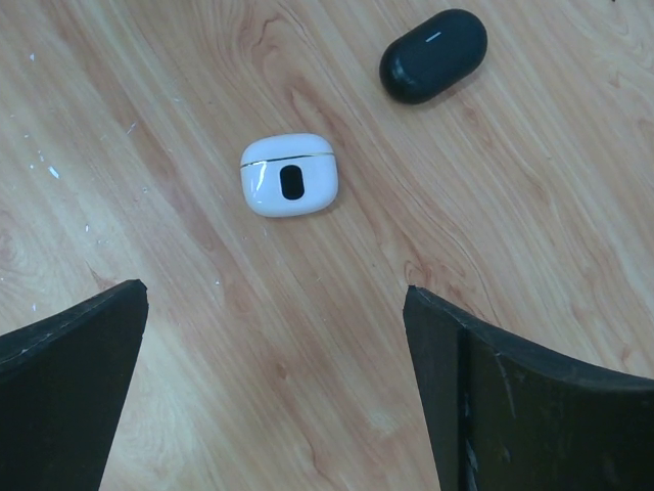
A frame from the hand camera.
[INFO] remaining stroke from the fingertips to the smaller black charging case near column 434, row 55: 6 inches.
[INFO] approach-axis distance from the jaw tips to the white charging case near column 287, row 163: 4 inches.
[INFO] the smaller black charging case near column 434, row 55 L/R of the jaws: Right.
